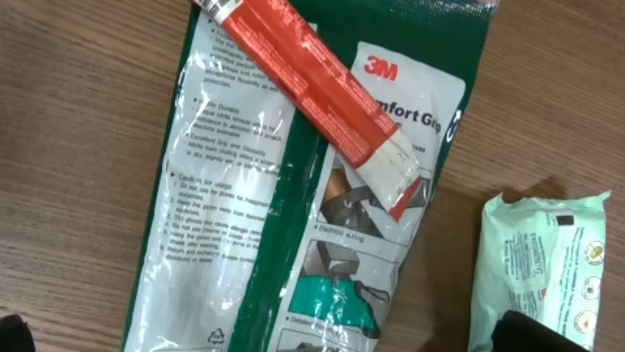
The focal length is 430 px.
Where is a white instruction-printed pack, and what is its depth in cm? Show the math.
Pixel: (276, 246)
Opposite edges: (161, 163), (413, 237)
Apparent size = sqrt((413 - 161)^2 + (237 - 163)^2) = 263 px
Real size ≈ 12.4 cm
Distance = focal length * real size / apparent size = 430 * 12.4 / 263 = 20.3 cm
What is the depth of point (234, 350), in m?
0.205
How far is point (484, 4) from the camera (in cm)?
21.2
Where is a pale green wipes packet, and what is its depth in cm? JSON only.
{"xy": [543, 234], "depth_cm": 20.6}
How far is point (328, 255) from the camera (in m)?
0.203
